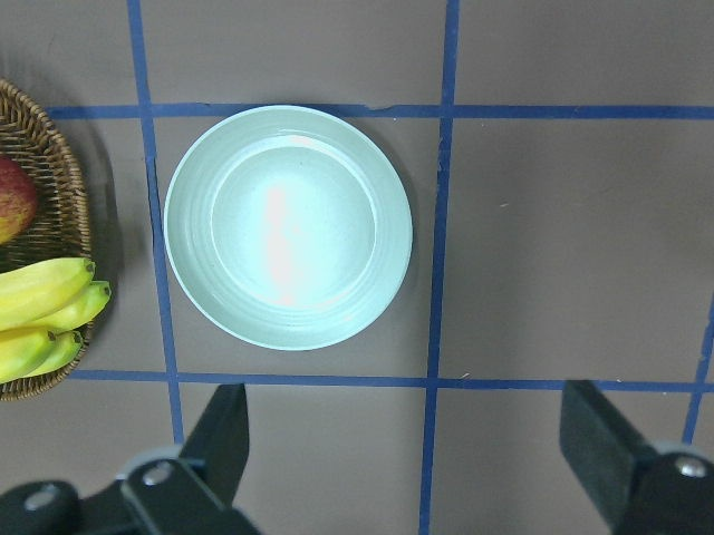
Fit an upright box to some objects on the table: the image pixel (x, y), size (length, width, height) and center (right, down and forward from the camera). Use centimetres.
1. light green plate: [288, 227], [19.2, 18.9, 2.3], [-5.4, -2.9, 42.6] cm

